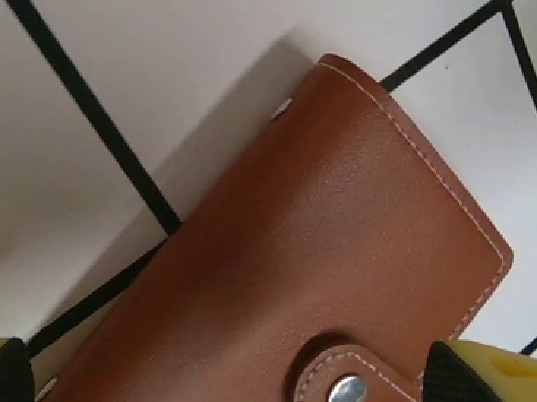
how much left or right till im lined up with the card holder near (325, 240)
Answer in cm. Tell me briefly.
Close to 2.0 centimeters right.

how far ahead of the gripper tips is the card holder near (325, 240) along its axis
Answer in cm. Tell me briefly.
3.0 centimeters ahead.

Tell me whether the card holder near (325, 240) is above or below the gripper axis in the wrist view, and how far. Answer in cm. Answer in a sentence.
Nudge it 0.4 centimeters up.

